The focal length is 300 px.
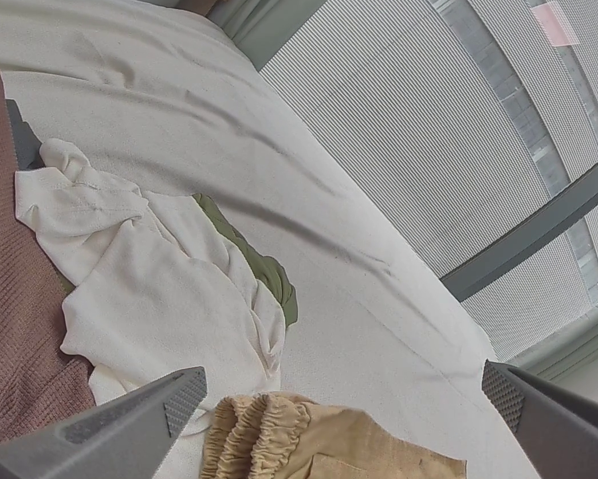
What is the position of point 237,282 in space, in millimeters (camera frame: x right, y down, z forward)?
(-55, 39, 266)

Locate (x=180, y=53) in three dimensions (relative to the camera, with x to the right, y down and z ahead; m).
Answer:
(-0.252, -0.372, 0.523)

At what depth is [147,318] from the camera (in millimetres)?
179

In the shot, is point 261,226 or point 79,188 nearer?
point 79,188

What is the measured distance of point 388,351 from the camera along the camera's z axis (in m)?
0.474

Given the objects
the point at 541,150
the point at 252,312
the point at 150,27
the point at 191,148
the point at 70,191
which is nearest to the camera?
the point at 70,191

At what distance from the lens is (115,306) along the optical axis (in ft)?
0.563

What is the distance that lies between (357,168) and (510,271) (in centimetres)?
91.4

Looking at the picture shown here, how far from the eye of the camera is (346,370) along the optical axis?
1.199 ft

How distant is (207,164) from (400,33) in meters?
0.980

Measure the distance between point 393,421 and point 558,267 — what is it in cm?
143.5

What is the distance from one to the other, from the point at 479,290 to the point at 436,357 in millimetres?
861

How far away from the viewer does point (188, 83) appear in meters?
0.480

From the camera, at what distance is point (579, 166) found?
3.336ft

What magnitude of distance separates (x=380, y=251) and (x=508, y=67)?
94.8cm

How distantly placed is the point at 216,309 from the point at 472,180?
4.192ft

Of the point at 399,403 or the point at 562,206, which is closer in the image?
the point at 399,403

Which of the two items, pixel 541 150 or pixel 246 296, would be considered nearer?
pixel 246 296

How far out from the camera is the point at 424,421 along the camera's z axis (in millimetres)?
415

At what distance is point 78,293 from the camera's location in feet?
0.526

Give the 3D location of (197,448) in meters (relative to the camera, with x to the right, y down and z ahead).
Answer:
(-0.062, 0.121, 0.149)

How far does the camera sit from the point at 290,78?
105.3 centimetres

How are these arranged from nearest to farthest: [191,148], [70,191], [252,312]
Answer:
[70,191] → [252,312] → [191,148]
